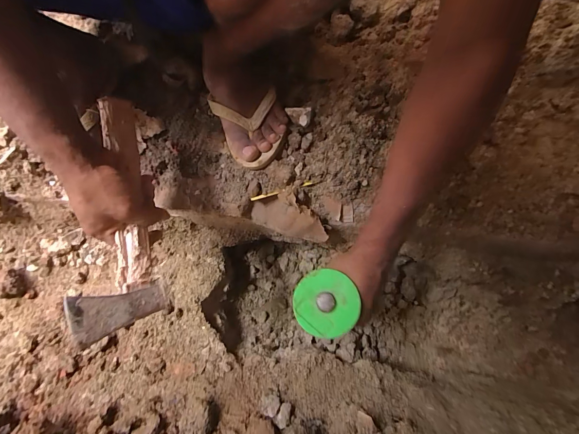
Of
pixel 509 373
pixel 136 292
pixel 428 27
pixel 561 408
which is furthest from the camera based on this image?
pixel 509 373

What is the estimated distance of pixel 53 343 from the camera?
522 mm

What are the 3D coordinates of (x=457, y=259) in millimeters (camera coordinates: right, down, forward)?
(317, 81, 583)

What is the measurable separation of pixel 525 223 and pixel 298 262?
0.40 metres

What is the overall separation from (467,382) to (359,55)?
62.7 centimetres

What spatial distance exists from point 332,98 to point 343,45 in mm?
99

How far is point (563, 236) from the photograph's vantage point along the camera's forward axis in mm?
522

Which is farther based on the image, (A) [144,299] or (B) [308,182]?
(B) [308,182]

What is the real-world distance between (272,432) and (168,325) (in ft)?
0.83

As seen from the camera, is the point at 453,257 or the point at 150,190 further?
the point at 453,257

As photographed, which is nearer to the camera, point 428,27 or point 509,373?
point 428,27

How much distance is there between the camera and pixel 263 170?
18.67 inches

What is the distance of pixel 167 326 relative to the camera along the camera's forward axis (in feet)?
1.82

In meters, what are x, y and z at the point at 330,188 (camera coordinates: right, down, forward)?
(0.064, -0.045, 0.485)

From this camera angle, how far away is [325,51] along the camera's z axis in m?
0.49

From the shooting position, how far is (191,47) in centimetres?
51.1

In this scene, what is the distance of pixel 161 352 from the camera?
1.747 feet

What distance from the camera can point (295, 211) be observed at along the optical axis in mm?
485

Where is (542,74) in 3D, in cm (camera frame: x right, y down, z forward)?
(38.5, -21.7, 46.8)

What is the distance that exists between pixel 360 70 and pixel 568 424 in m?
0.67

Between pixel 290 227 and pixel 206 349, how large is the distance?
0.854 ft

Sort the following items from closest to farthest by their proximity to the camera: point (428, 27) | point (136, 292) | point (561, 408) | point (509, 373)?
point (136, 292), point (428, 27), point (561, 408), point (509, 373)

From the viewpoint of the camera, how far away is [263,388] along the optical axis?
0.51 meters
